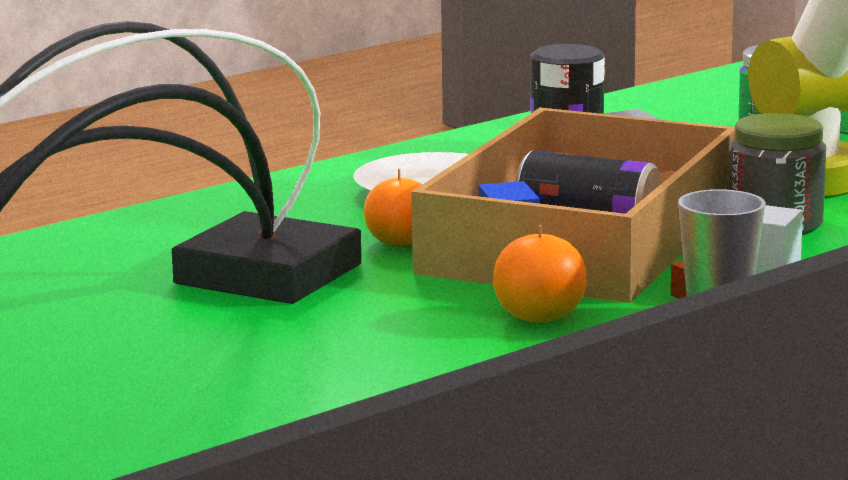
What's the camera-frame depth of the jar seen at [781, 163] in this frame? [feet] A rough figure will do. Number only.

7

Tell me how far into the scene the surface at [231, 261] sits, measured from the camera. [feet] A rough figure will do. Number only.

6

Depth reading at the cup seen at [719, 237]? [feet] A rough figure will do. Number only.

6

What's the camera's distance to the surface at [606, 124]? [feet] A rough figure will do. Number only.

7

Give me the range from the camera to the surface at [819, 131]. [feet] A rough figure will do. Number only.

7

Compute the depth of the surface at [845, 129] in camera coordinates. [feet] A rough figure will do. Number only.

8

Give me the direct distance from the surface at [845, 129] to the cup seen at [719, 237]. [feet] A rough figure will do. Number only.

2

